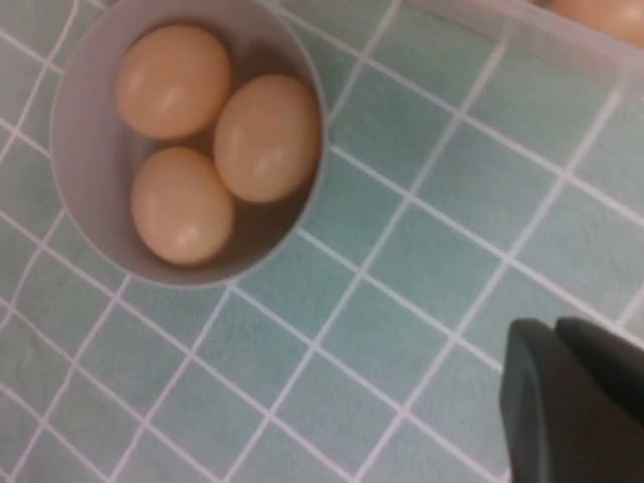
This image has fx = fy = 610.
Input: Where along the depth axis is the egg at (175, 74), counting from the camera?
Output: Estimated at 25.0 cm.
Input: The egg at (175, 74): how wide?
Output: Maybe 4.8 cm.
